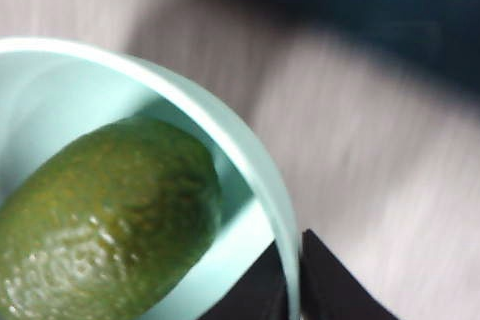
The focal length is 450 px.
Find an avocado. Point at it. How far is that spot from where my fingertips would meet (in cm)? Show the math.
Where the fingertips would meet: pixel (297, 245), depth ≈ 12.3 cm
Avocado: pixel (96, 229), depth ≈ 11.1 cm
Ahead = object depth − fingertip depth = 11.1 − 12.3 = -1.2 cm
Right of the fingertips ≈ -5.0 cm
Down from the fingertips ≈ -0.7 cm
Total distance = √(ahead² + right² + down²) = √((-1.2)² + (-5.0)² + (-0.7)²) = 5.2 cm
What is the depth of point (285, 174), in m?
0.176
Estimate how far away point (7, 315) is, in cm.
11.5
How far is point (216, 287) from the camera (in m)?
0.151
